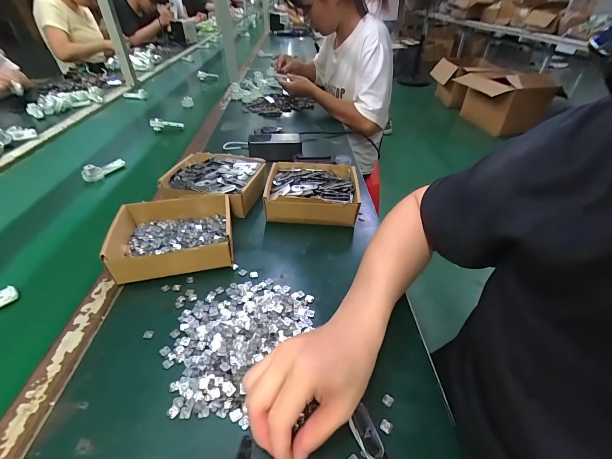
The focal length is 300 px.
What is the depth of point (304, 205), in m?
0.55
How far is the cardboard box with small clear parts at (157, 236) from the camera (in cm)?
46.7
